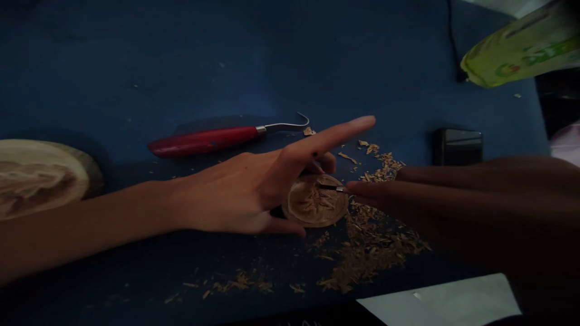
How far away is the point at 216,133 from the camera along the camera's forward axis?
126 millimetres

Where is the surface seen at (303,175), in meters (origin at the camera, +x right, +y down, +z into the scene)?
(0.018, 0.016, 0.154)

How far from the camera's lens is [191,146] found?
124mm

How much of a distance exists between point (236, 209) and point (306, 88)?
7.71 inches

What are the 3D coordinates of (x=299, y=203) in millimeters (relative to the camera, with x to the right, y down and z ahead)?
(14, 58, 161)

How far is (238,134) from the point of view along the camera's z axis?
0.134 meters

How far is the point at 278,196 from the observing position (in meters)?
0.090

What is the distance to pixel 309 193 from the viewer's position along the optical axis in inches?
6.11

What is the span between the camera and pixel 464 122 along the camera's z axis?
0.739 ft

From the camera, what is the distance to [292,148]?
0.074 m

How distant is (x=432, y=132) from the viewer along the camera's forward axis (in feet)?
0.699

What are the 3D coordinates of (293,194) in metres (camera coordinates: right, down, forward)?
(0.007, 0.044, 0.158)

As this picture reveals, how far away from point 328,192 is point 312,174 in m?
0.033

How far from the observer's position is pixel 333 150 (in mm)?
178

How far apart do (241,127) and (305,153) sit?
3.61 inches
